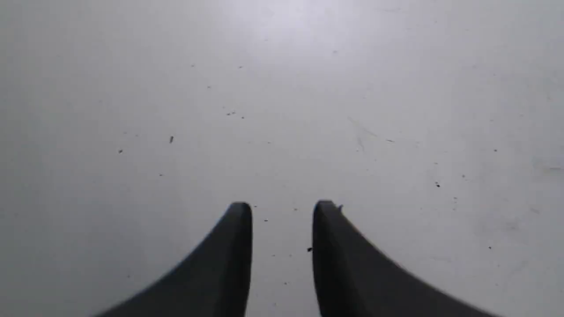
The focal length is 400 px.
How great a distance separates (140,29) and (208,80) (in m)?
0.052

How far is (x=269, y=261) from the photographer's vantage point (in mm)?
230

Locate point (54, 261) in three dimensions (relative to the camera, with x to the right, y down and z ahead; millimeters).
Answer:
(-123, 70, 221)

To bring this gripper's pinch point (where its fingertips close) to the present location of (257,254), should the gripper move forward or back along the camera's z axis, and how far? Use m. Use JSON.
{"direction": "forward", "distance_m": 0.108}

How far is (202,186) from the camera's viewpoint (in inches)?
9.14

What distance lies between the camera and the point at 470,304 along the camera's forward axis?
0.236 metres

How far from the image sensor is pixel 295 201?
9.27 inches

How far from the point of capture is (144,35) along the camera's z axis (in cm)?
24.1

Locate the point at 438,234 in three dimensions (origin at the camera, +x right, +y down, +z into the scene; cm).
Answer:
(9.7, 5.9, 24.0)

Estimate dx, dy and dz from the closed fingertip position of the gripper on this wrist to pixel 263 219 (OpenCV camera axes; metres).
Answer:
(-0.010, 0.020, 0.111)

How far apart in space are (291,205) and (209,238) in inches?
5.73

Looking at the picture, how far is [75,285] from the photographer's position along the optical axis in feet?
0.724

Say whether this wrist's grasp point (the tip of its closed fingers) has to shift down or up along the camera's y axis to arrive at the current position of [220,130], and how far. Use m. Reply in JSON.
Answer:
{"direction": "up", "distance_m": 0.032}

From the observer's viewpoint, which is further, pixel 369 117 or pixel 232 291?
pixel 369 117

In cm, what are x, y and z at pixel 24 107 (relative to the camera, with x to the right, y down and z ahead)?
(-14.6, -1.6, 23.0)

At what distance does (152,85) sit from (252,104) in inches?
2.38

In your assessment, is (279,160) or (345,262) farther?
(279,160)

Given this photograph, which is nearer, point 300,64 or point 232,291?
point 232,291

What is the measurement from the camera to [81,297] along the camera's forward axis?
0.722 ft

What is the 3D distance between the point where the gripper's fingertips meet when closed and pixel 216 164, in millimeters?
120

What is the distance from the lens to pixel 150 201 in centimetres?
22.9

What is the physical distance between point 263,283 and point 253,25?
0.155 metres

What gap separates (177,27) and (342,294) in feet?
0.670

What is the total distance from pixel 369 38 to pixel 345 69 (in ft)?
0.085

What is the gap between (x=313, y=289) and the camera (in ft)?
0.755
